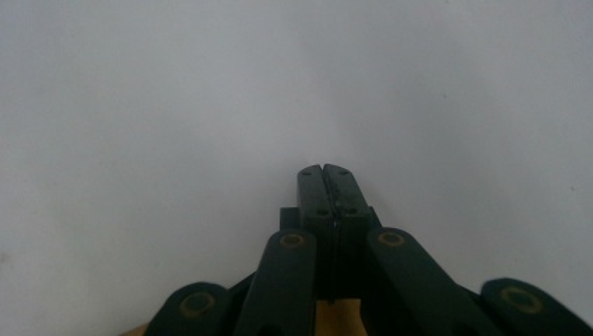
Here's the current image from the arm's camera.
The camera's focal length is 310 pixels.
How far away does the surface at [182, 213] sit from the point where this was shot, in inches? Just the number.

4.7

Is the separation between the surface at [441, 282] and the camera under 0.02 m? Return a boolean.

false

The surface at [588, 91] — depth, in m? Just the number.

0.123

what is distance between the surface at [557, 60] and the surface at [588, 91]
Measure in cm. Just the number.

1.7

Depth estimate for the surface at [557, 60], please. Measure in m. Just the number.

0.124

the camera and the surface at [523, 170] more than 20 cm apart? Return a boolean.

false

